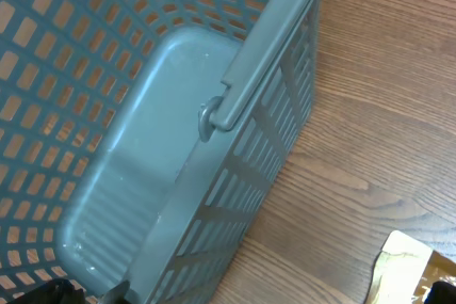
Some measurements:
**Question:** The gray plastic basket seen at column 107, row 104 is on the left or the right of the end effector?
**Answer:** Left

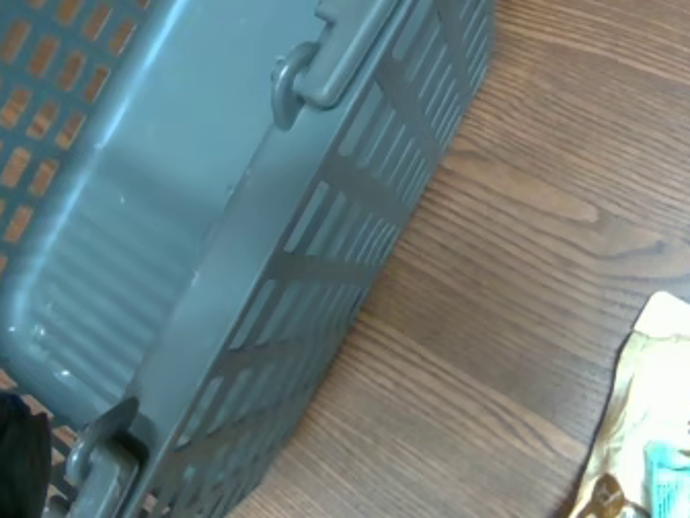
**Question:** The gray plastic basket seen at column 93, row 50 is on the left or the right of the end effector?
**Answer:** Left

